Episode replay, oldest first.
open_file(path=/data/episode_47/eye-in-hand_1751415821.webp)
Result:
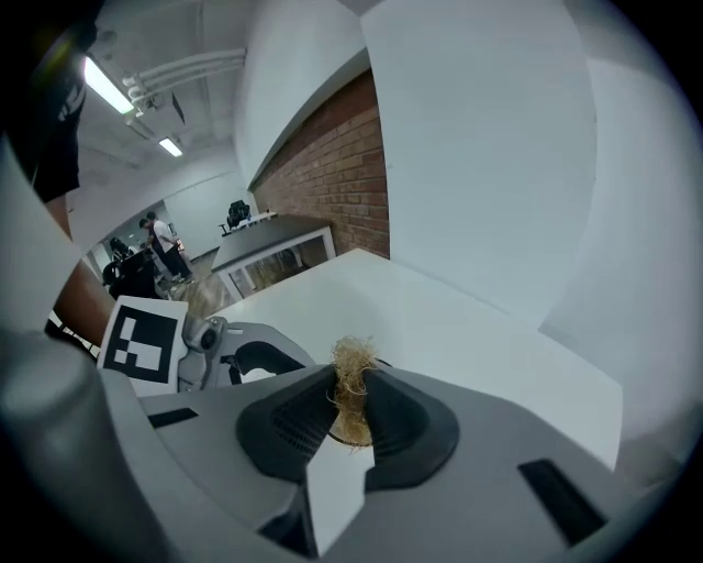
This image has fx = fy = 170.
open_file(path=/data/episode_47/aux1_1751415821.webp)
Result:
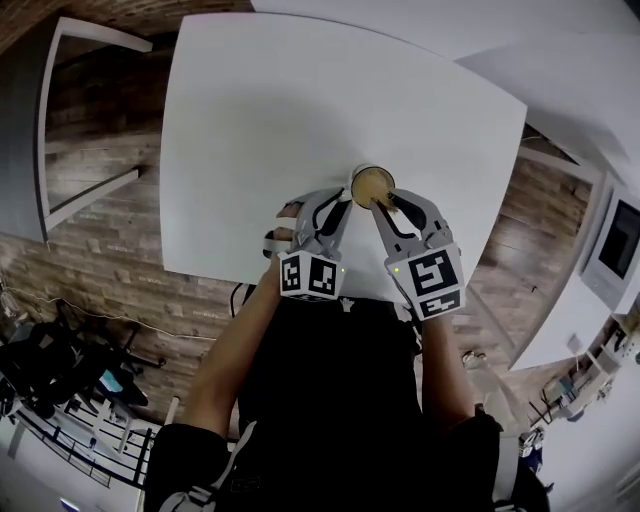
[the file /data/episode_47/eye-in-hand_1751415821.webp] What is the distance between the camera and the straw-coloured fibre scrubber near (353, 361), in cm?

10.6 cm

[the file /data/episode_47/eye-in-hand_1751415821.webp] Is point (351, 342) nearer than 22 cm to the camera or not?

Yes

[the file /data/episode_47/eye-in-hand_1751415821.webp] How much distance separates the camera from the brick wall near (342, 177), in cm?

77.3 cm

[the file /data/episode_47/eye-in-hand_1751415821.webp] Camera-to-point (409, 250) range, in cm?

43.5 cm

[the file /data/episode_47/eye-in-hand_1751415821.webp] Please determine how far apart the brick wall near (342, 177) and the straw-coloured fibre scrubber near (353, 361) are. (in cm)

89.8 cm

